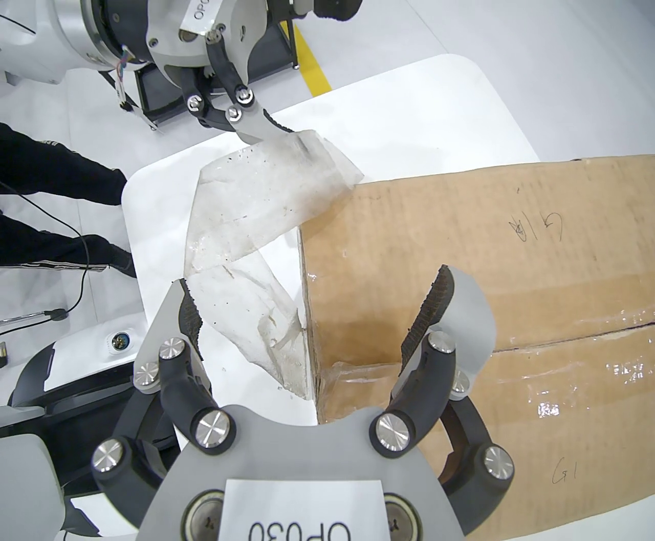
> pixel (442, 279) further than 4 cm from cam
yes
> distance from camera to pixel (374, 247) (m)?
0.162 m
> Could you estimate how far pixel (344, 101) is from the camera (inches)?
14.4 in
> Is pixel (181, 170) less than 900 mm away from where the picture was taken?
yes
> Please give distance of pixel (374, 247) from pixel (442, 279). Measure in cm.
6.9 cm
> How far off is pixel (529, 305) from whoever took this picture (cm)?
14.5 cm
